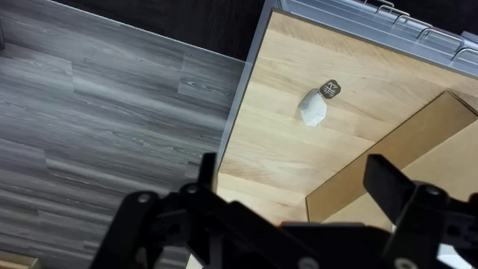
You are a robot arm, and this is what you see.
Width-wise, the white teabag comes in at 42 millimeters.
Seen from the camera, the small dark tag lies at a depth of 437 millimeters.
